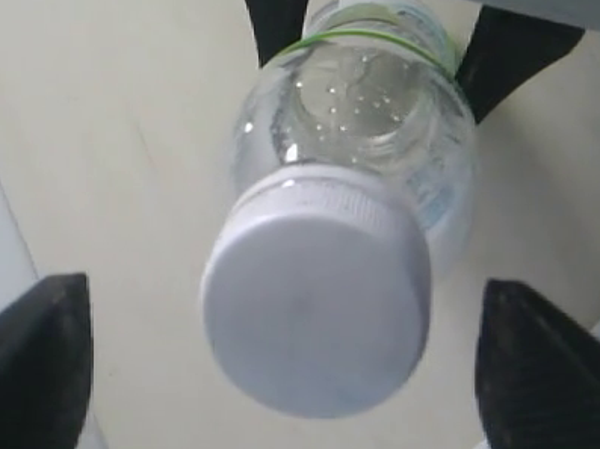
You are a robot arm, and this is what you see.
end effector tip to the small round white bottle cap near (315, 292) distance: 0.9 cm
